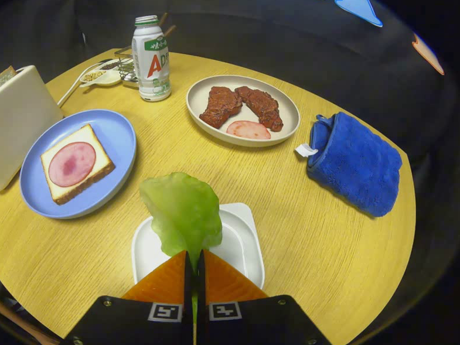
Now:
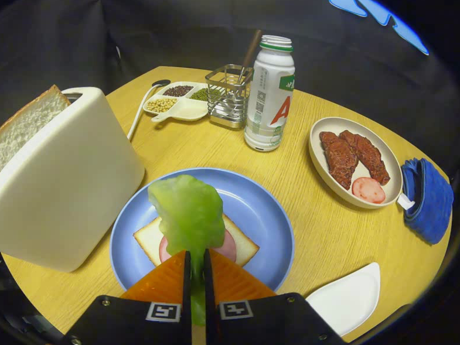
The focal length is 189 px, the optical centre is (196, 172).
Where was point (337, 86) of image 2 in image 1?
[263, 56]
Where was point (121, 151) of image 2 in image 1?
[41, 105]
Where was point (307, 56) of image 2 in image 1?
[229, 31]
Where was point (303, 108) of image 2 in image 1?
[211, 72]
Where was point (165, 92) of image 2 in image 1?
[102, 67]
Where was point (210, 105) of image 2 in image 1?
[124, 73]
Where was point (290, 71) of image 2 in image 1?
[153, 36]
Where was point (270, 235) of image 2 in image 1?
[125, 154]
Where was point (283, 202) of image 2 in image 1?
[149, 134]
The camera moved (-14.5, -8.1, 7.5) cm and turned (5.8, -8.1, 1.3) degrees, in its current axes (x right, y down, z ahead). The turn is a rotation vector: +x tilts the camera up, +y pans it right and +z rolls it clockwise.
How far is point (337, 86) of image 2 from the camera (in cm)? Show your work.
Same point in image 1: (263, 56)
Lens distortion: too large to triangulate
Depth by eye ≈ 36.6 cm
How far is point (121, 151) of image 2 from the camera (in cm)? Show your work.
Same point in image 1: (41, 105)
Lens distortion: too large to triangulate
Depth by eye ≈ 20.1 cm
